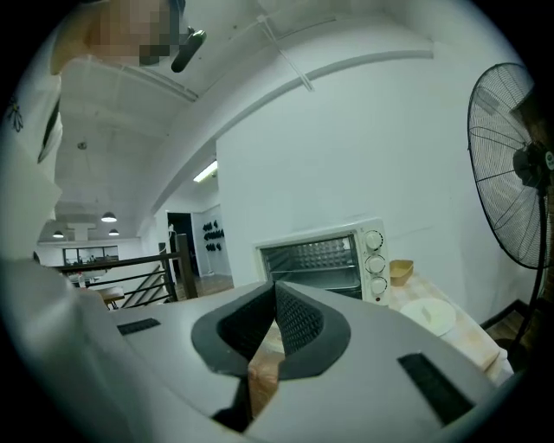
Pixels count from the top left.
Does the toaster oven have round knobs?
yes, on its right side
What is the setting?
It is an indoor room with white walls and a high white ceiling.
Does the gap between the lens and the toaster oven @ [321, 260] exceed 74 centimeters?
Nope.
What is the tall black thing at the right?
a standing fan
